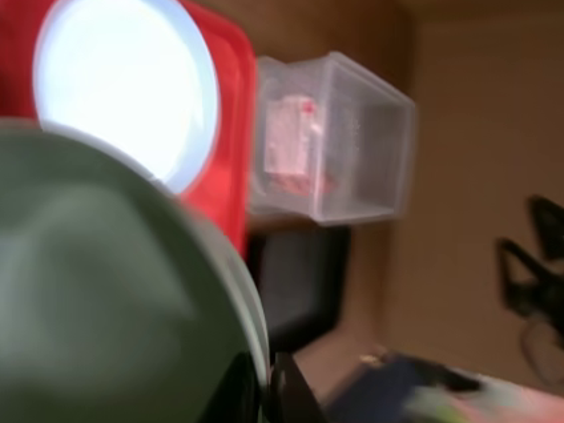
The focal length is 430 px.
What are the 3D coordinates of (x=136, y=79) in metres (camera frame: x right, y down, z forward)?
(-0.120, -0.108, 0.351)

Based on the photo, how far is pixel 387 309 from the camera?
2.997ft

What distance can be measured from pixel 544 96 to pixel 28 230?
85.9 centimetres

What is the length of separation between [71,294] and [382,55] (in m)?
0.73

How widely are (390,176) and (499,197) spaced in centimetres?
22.3

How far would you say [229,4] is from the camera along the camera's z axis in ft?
1.47

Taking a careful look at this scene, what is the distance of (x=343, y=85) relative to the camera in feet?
2.06

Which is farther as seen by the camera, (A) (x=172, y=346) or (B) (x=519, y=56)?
(B) (x=519, y=56)

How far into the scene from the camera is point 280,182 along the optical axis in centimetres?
50.5

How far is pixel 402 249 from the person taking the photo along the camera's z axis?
90.0cm

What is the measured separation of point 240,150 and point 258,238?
11.4cm

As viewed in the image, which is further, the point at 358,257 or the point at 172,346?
the point at 358,257

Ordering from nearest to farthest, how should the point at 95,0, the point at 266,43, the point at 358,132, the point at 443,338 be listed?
1. the point at 95,0
2. the point at 266,43
3. the point at 358,132
4. the point at 443,338

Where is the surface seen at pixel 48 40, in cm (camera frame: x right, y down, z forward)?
(-16.4, -12.0, 29.7)

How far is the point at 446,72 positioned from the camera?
86.1 cm

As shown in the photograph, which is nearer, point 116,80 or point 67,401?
point 67,401

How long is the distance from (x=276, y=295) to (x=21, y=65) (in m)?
0.40

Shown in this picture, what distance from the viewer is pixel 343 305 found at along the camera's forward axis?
29.68 inches

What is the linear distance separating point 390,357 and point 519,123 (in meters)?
0.53

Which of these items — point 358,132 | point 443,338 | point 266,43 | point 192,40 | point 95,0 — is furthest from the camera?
point 443,338

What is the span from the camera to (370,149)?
0.76 metres

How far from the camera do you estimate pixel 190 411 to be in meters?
0.12

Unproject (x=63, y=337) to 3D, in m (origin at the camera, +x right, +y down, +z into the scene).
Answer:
(-0.069, 0.039, 0.131)
